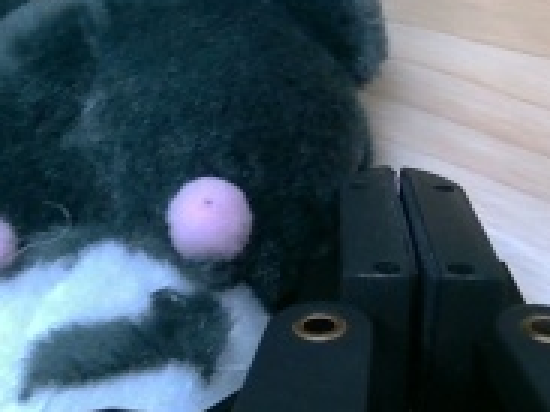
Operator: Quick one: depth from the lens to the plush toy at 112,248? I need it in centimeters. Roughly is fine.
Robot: 10 cm
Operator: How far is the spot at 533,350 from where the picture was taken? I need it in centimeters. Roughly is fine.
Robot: 6 cm
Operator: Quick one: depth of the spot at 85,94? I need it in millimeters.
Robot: 102 mm
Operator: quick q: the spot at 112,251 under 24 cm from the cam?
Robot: yes
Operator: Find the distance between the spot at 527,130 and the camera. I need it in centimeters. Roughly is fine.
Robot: 13 cm
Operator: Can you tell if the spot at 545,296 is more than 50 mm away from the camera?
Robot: yes
